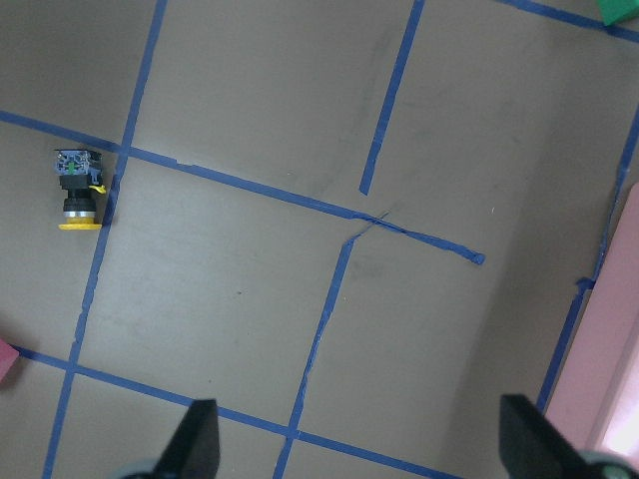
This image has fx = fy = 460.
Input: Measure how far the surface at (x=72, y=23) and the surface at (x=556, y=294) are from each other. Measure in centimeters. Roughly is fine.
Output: 56
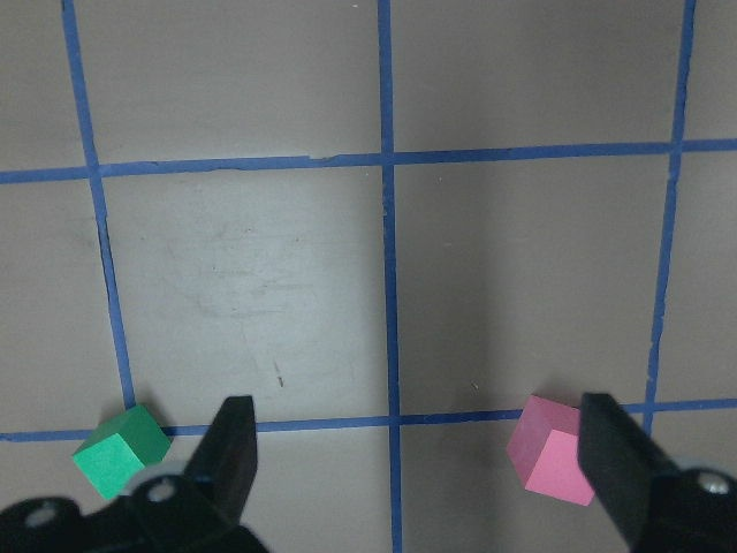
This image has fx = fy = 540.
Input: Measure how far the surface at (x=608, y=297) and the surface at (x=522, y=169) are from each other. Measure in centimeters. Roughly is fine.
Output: 14
